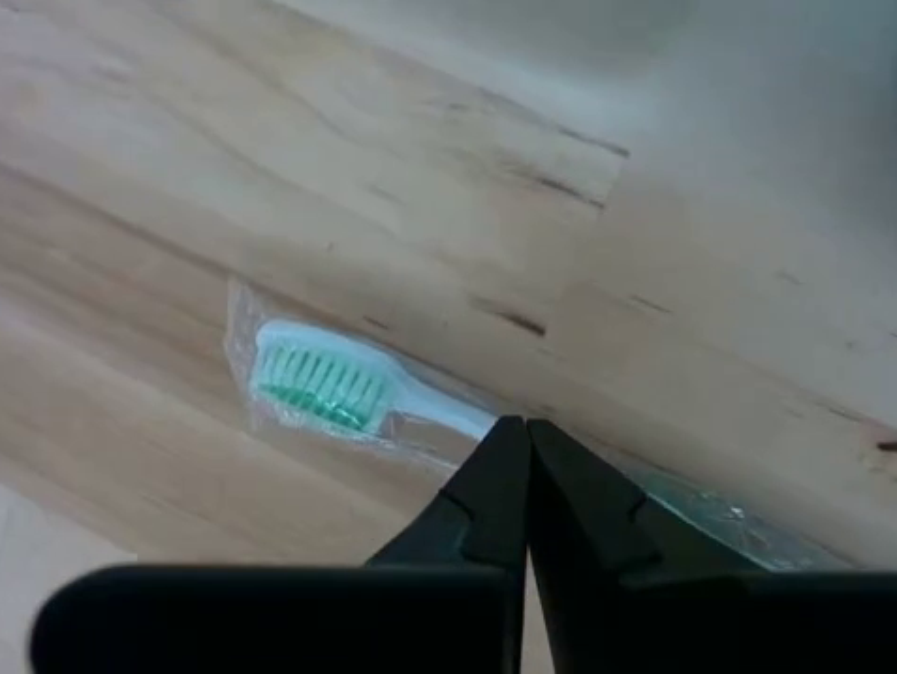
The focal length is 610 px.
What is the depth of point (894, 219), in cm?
10.6
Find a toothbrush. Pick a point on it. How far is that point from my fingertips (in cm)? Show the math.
Where the fingertips would meet: at (527, 441), depth: about 10.9 cm
Toothbrush: at (324, 373), depth: about 12.6 cm
Forward = object depth - fingertip depth = 12.6 - 10.9 = 1.7 cm
Right of the fingertips: about -4.0 cm
Down from the fingertips: about -1.1 cm
Total distance = sqrt(forward^2 + right^2 + down^2) = sqrt(1.7^2 + (-4.0)^2 + (-1.1)^2) = 4.5 cm
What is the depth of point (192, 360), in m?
0.14
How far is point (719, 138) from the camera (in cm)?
10.9
